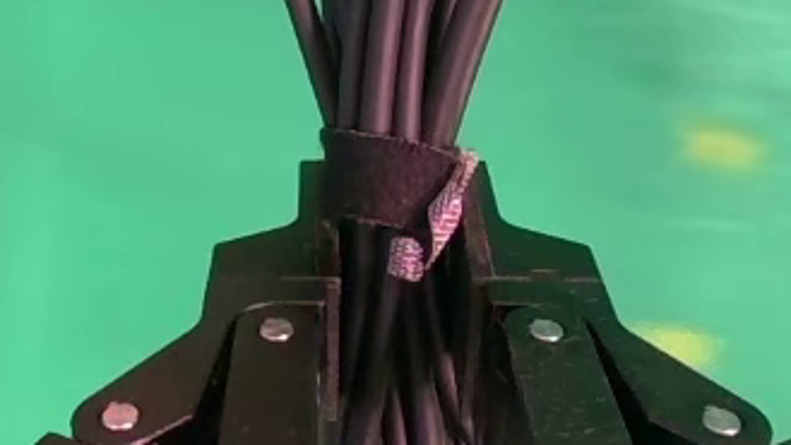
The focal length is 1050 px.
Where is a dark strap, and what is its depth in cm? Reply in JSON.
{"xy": [388, 176], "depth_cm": 14.0}
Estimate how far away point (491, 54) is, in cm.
29.5
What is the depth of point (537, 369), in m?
0.112
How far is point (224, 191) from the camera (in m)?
0.327
